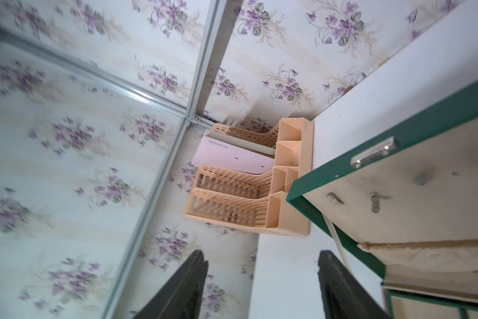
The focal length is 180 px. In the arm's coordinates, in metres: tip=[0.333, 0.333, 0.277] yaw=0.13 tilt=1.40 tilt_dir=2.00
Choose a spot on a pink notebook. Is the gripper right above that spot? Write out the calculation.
Pink notebook: at (216, 153)
Where the gripper would land: (456, 298)
Gap right in the picture ≈ -0.297 m
Gap up in the picture ≈ 0.337 m
Picture right, in the arm's axes = (cos(yaw), sin(yaw)) = (cos(0.13), sin(0.13)) = (0.992, 0.130)
Picture up, in the arm's axes = (-sin(yaw), cos(yaw)) = (-0.130, 0.992)
Move = gap right · picture right + gap up · picture up = -0.297 · (0.992, 0.130) + 0.337 · (-0.130, 0.992) = (-0.338, 0.296) m
New position = tip + move = (0.333, 0.333) + (-0.338, 0.296) = (-0.005, 0.629) m
Length of the move = √((-0.338)² + 0.296²) = 0.449 m
Lined up (within 0.02 m)? 0.449 ≥ 0.02, so no
